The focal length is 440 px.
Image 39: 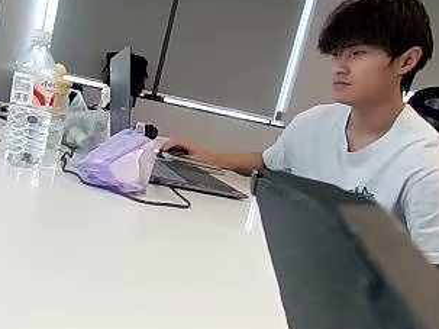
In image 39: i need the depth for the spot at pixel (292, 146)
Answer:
Approximately 1.293 meters.
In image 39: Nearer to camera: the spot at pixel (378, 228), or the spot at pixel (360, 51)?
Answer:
The spot at pixel (378, 228).
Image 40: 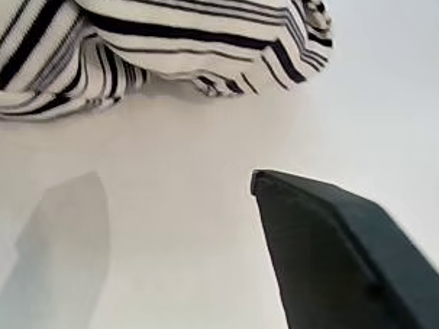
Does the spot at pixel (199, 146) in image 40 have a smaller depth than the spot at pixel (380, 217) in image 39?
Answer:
Nope.
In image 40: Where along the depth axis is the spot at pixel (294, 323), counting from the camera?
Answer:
Approximately 0.090 meters.
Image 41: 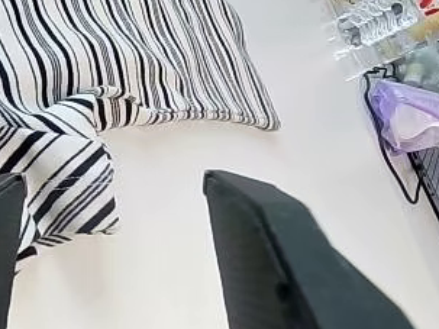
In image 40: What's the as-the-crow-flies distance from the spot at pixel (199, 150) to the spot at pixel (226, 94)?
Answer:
Approximately 0.039 meters.
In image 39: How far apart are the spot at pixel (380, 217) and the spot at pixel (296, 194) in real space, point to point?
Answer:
Approximately 0.014 meters.
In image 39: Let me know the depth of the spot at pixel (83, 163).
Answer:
Approximately 0.673 meters.
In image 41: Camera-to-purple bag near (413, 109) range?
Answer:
Approximately 0.691 meters.
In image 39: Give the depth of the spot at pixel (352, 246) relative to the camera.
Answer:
Approximately 0.071 meters.
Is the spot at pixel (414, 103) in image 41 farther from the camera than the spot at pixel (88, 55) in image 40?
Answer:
Yep.
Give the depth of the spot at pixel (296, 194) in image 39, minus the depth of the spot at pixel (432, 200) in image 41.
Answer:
-0.750 meters.
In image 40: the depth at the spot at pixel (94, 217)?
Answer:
Approximately 0.127 meters.
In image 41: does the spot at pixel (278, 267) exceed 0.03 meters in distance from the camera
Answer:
Yep.
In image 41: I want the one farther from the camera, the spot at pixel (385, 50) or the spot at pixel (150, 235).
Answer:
The spot at pixel (385, 50).
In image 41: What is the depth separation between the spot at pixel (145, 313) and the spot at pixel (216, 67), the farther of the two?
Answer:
Approximately 0.145 meters.
